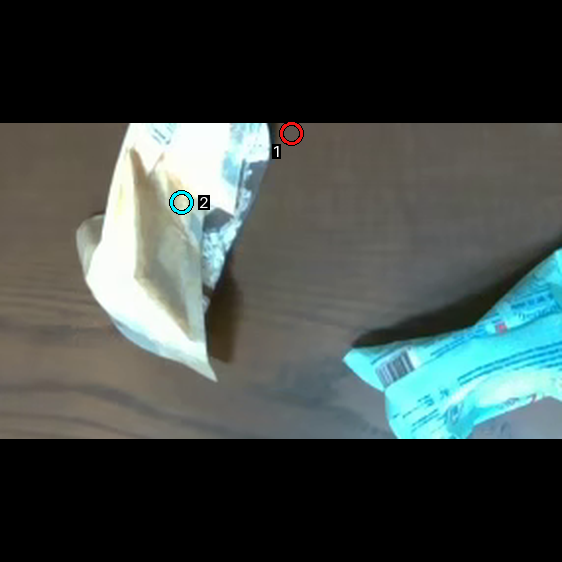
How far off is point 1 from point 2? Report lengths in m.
0.08 metres
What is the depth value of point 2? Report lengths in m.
0.39 metres
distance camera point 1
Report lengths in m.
0.40 metres
